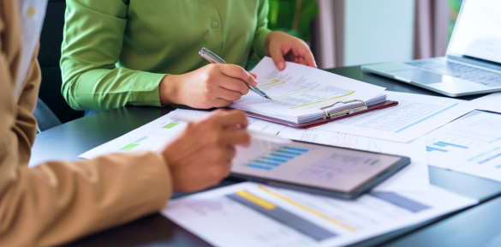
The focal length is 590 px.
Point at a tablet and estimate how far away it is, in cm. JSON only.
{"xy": [315, 167], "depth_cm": 65.8}
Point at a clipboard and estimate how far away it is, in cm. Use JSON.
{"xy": [328, 115], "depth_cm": 83.6}
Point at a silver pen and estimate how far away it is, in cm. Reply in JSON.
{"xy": [220, 60], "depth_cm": 94.0}
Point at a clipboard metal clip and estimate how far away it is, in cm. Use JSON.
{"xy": [343, 111], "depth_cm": 85.4}
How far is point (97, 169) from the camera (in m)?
0.584
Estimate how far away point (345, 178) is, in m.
0.635
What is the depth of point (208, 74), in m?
0.882
